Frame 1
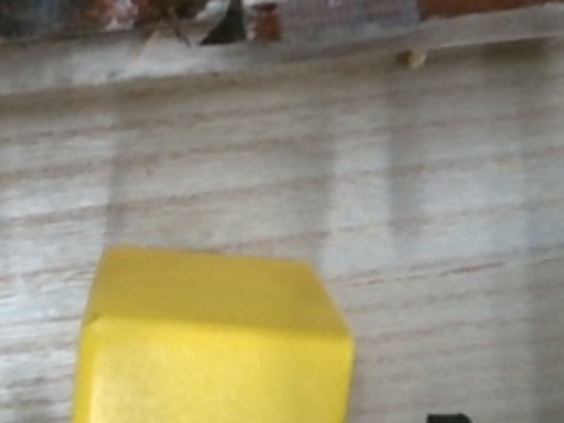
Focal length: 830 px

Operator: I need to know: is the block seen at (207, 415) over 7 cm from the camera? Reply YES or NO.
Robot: YES
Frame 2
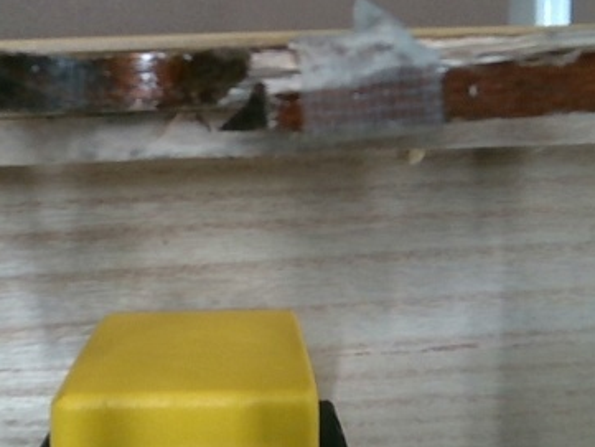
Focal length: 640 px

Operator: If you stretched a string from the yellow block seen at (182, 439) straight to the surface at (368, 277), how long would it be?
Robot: 7.0 cm
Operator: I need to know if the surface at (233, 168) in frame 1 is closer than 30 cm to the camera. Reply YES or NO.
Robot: YES
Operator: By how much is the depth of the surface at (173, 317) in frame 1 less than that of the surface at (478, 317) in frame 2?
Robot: 2.6 cm
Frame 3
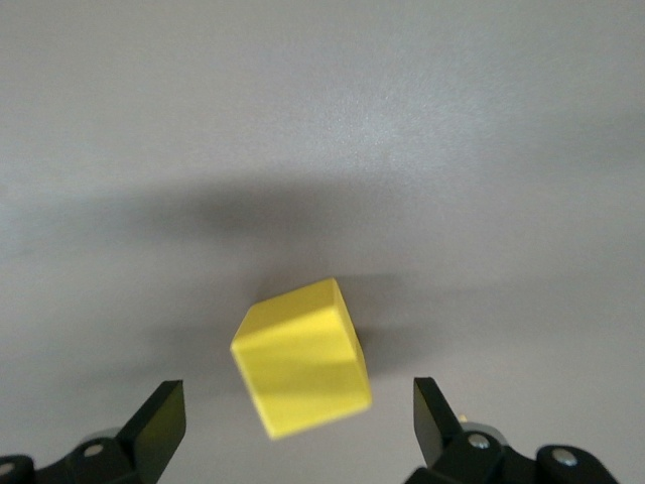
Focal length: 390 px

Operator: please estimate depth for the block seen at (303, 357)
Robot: 16.2 cm
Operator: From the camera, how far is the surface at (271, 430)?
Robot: 16.8 cm
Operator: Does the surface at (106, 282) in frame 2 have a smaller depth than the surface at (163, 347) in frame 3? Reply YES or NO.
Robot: YES
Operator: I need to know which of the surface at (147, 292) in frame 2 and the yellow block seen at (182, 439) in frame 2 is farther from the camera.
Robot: the surface at (147, 292) in frame 2
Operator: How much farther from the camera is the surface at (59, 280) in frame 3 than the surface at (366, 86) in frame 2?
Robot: 11.8 cm
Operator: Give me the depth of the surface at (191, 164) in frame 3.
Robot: 19.6 cm
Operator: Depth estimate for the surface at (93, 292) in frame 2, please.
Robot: 15.6 cm
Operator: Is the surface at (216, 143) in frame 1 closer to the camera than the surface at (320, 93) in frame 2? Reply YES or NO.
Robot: NO
